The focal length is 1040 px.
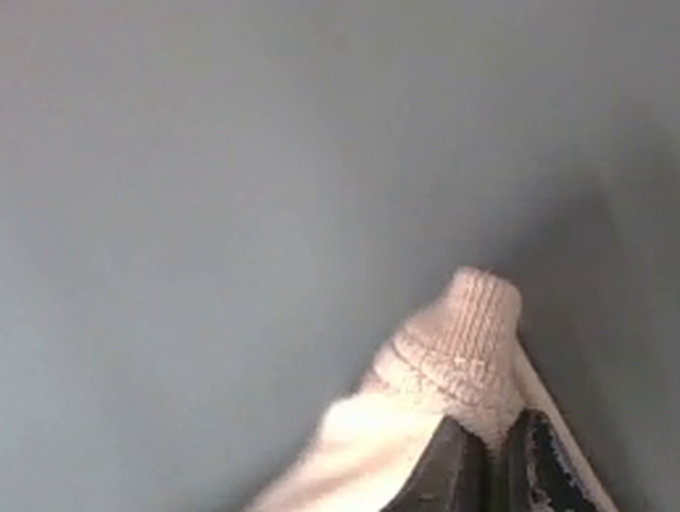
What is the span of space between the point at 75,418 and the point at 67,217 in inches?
1.76

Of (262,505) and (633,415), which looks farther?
(262,505)

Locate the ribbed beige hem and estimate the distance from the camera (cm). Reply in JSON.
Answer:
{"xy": [465, 328], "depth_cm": 16.6}

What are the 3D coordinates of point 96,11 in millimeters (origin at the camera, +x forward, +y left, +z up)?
(198, 43, 44)

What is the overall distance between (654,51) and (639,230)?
2.6 cm

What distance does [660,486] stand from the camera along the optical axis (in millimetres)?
158

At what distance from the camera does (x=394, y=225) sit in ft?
0.570

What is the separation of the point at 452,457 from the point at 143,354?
10.8cm

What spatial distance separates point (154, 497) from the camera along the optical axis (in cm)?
22.4

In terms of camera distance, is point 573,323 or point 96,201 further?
point 96,201

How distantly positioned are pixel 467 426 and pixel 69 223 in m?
0.110

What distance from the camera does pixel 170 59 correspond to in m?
0.191

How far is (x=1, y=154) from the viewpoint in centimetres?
22.2

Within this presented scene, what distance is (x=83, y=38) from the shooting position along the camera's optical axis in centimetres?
20.1

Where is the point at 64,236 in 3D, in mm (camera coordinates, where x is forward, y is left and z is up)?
(218, 53, 4)

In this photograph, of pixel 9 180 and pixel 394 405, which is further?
pixel 9 180

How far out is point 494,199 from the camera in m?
0.162

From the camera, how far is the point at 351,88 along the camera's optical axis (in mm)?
172
